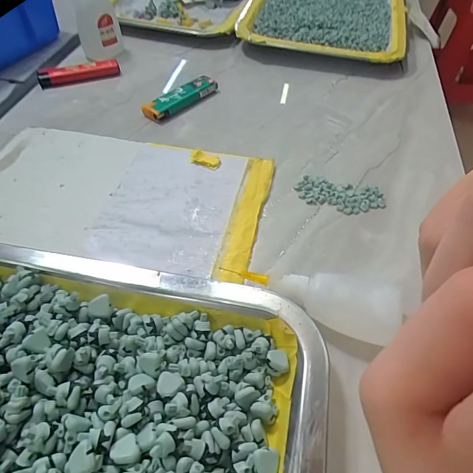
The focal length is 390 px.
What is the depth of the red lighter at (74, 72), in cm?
39.2
